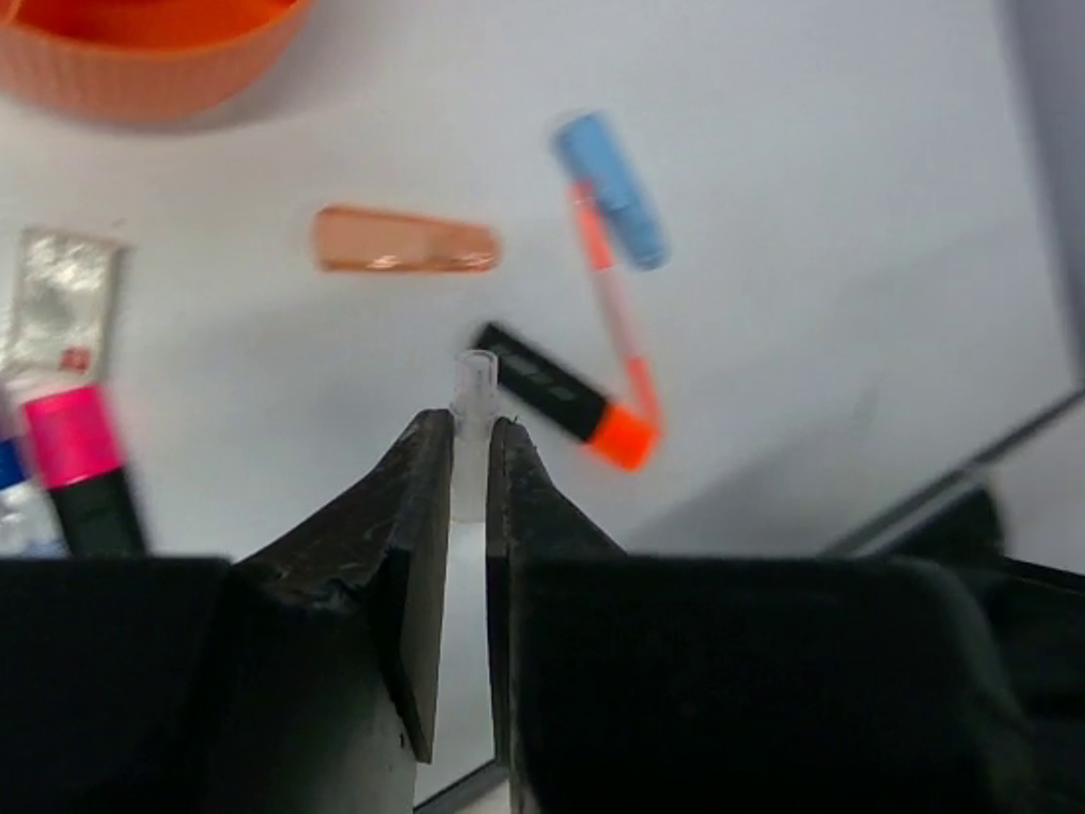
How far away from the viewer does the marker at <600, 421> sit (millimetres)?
372 millimetres
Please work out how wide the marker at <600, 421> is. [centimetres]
2.4 centimetres
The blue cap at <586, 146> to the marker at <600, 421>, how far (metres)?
0.134 metres
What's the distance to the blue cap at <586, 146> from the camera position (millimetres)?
376 millimetres
